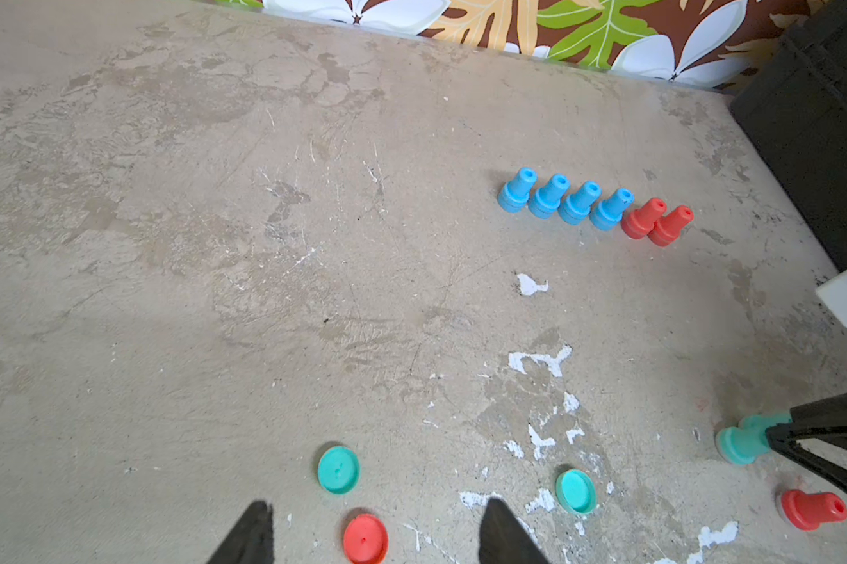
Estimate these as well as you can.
Question: To get my fingers lined up with the round teal plastic cap at 337,465, which way and how far do I move sideways in metres? Number only. Positive means right.
Answer: -0.03

Question: Give the vertical distance between the gripper's pointing direction and the round red plastic cap at 367,531 in the hand-mounted camera view. Answer in metres. Number only. Use signs: + is up.
Answer: -0.15

Question: Tell me the distance from the viewpoint to the round red plastic cap at 367,531. Answer in metres. Number only.
Answer: 0.26

Question: distance camera the round teal plastic cap at 337,465
Answer in metres. Number only.
Answer: 0.27

